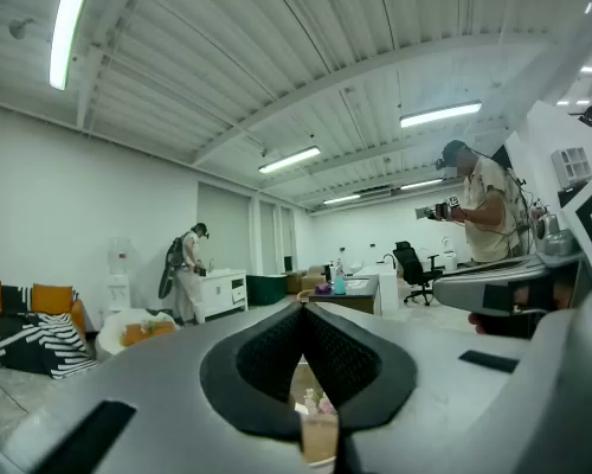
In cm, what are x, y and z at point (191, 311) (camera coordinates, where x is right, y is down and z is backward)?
(-151.0, 110.7, -234.6)

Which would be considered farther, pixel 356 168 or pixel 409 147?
pixel 356 168

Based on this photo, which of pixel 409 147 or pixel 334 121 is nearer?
pixel 334 121

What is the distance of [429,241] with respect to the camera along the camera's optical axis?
4.695m

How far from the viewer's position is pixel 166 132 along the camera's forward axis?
2029 millimetres

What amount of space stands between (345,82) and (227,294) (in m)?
3.395

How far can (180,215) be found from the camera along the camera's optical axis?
2743 mm

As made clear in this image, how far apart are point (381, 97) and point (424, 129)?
4.292 ft

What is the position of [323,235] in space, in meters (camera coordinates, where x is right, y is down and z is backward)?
(0.927, -0.052, -5.931)

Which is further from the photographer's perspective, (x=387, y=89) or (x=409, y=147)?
(x=409, y=147)

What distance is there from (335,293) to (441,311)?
210.7 centimetres

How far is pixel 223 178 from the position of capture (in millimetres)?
3583

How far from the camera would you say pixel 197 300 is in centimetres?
231.8

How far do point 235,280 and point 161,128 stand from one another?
106.22 inches

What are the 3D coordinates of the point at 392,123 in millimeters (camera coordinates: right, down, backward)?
(1535, -1752, -2264)

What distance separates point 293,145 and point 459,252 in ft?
18.601

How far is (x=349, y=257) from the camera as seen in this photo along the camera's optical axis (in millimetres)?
5567

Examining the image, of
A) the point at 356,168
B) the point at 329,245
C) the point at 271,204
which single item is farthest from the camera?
the point at 329,245

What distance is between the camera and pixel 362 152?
308.9 centimetres

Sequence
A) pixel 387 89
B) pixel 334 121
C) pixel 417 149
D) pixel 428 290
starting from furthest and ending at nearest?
1. pixel 417 149
2. pixel 428 290
3. pixel 334 121
4. pixel 387 89

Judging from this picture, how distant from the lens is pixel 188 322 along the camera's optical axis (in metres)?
2.337

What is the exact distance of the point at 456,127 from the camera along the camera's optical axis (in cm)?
216.2

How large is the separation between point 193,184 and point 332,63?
2.950m
